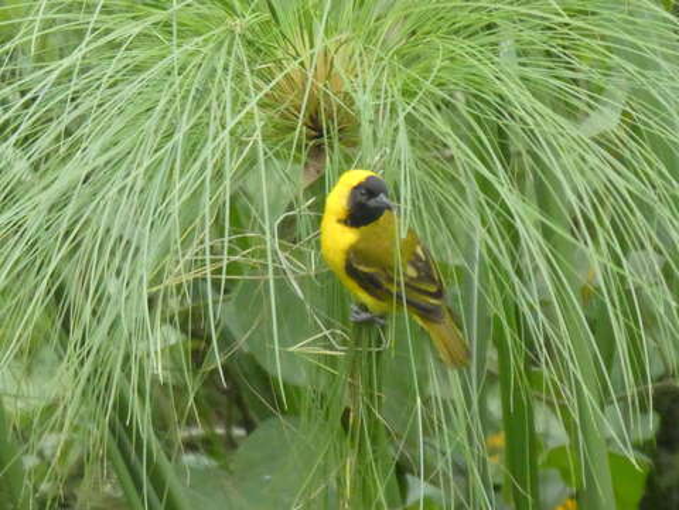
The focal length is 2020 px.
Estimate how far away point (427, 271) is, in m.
1.128
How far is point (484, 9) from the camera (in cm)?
109.9
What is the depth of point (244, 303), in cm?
121.8
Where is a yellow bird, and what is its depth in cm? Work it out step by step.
Position in the image: (381, 264)
Opposite edges: (333, 189), (460, 366)
Size in pixels = sqrt((460 - 333)^2 + (366 - 189)^2) = 218 px
Real size: about 12.3 cm
Depth = focal length * real size / size in pixels = 2020 * 12.3 / 218 = 114.0 cm
